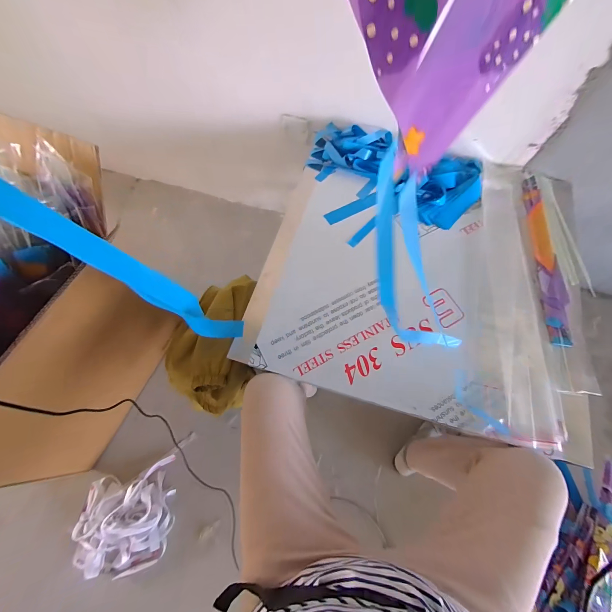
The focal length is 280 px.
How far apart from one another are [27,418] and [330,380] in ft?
2.451

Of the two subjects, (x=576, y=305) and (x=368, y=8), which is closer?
(x=368, y=8)

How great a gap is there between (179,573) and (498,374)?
3.443 feet

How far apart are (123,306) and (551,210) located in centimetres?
123.9

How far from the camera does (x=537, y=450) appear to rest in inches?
21.81

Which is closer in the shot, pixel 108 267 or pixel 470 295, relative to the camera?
pixel 108 267

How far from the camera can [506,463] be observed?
0.550 metres

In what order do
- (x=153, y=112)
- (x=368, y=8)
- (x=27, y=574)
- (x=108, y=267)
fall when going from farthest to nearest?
(x=153, y=112) > (x=27, y=574) > (x=108, y=267) > (x=368, y=8)

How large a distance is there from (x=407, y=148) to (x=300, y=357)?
0.444 metres

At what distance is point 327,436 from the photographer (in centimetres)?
95.8

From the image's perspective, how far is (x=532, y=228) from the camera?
757mm

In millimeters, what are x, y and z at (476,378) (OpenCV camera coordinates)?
(372, 159, 606)

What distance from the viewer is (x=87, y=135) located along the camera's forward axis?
1292 millimetres

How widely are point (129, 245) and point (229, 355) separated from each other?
94.7cm

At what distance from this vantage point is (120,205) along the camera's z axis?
1.364 metres

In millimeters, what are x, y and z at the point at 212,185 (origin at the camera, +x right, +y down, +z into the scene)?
(-459, -593, 1397)

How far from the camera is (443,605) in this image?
34.9cm

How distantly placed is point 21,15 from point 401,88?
1587 mm

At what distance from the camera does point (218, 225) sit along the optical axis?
1.423 metres

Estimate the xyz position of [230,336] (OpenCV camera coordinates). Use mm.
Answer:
(-176, 71, 662)

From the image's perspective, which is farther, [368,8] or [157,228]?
[157,228]

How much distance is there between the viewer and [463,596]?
0.434m

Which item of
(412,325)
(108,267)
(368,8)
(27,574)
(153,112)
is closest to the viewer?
(368,8)
